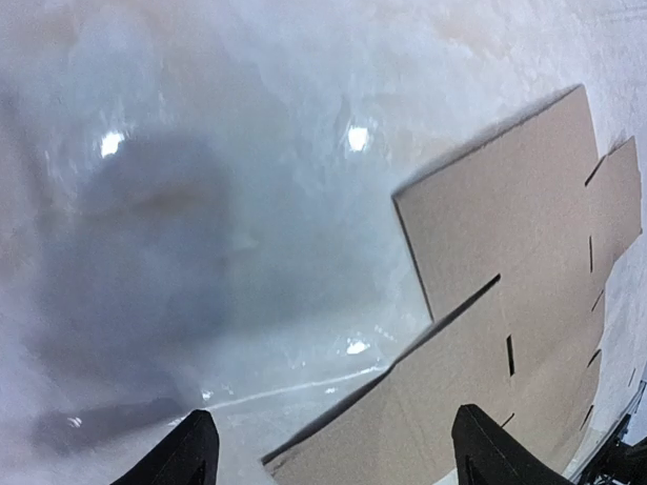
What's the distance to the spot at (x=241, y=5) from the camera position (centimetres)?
Approximately 9.1 cm.

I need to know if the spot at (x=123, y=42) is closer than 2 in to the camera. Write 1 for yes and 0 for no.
0

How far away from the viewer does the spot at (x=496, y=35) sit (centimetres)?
14.2 cm from the camera.

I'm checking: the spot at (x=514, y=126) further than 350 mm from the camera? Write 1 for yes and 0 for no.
0

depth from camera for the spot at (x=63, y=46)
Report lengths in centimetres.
Close to 7.1 cm.

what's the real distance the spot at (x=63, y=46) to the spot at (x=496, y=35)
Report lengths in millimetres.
It's about 171 mm.

